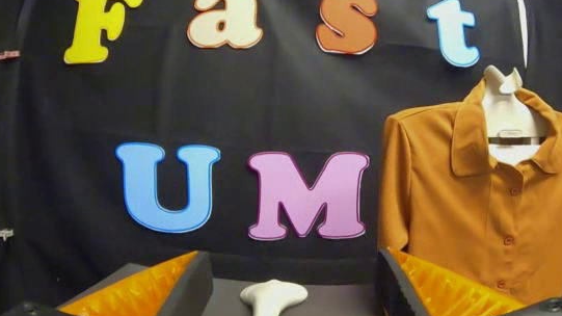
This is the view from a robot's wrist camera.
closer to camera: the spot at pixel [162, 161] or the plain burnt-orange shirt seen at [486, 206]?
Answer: The plain burnt-orange shirt seen at [486, 206]
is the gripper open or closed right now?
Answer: it's open
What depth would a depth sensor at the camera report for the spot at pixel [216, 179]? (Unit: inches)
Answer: 38.6 inches
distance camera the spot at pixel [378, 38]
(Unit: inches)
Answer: 38.7 inches
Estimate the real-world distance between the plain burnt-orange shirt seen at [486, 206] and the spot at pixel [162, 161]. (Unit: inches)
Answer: 33.0 inches
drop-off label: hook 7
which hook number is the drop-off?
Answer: hook 7
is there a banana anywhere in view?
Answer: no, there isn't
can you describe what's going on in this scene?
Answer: a gripper with orange pads is facing a black cloth backdrop with colorful cut-out letters on it. a button-up shirt with a collar hangs on a white hanger at the right, and there's a white rounded object down at the bottom between the gripper's fingers.
